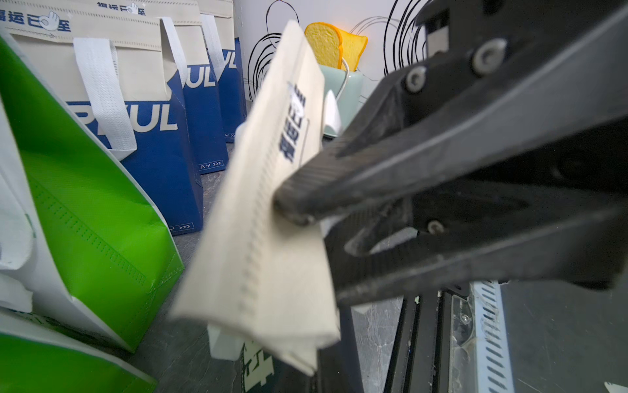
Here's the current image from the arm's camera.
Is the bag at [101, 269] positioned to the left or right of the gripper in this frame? left
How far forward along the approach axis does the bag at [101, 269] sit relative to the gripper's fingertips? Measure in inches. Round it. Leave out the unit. 3
